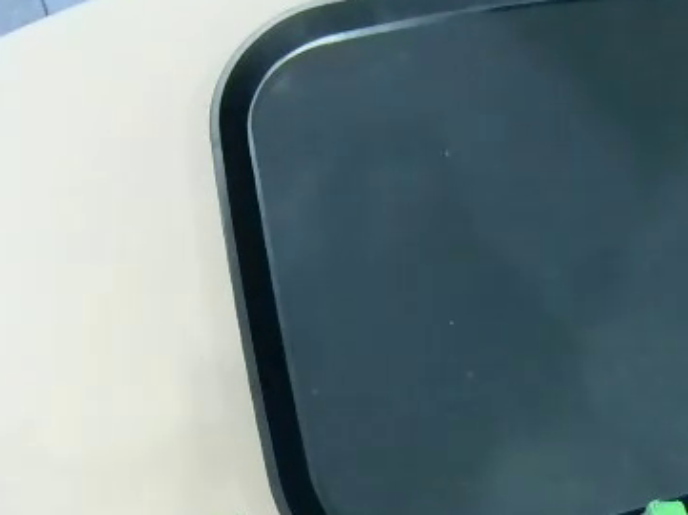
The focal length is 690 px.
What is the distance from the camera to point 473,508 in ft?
0.829

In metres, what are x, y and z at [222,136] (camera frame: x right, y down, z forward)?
(-0.054, -0.053, 0.298)

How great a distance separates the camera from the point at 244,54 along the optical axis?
0.310 meters

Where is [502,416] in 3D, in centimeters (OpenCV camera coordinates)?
(6.2, 6.3, 26.2)

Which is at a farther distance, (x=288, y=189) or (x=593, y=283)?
(x=288, y=189)

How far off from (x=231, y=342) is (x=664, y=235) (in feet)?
0.627

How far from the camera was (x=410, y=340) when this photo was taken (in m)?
0.275

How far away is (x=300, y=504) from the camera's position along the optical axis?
251 mm

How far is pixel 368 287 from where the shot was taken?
0.283 meters

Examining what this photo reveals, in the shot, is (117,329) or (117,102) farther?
(117,102)

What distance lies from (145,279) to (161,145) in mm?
65

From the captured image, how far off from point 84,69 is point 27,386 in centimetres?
16.2

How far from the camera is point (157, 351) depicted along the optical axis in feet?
0.950

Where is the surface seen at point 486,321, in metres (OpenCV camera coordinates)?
(0.058, 0.026, 0.274)

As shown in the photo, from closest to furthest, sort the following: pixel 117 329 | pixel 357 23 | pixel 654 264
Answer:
pixel 654 264, pixel 117 329, pixel 357 23

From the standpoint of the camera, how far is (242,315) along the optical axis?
0.894 ft

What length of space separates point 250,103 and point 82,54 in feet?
0.352

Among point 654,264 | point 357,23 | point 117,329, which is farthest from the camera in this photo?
point 357,23

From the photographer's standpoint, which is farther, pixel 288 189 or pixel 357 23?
pixel 357 23

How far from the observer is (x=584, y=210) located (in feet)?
0.930

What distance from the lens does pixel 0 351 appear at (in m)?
0.298

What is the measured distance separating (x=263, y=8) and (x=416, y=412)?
0.213 meters
